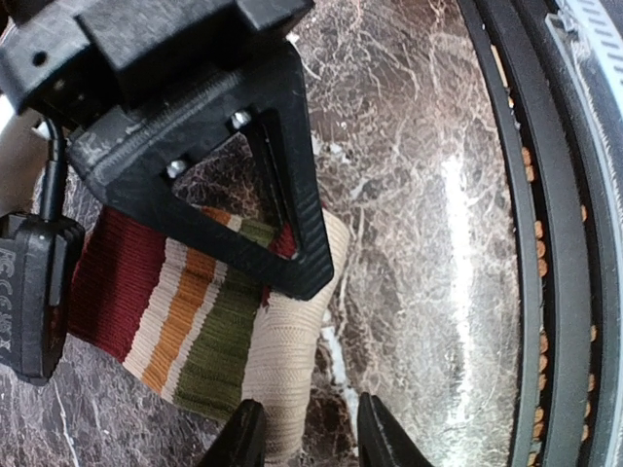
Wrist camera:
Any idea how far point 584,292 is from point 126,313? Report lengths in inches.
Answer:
roughly 8.3 inches
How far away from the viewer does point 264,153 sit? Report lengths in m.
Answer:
0.106 metres from the camera.
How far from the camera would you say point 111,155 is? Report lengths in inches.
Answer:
Maybe 2.7 inches.
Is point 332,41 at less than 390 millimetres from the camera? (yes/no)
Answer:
Yes
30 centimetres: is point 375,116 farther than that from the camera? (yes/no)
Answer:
No
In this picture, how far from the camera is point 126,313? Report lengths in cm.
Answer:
Somewhere near 13.6 centimetres.
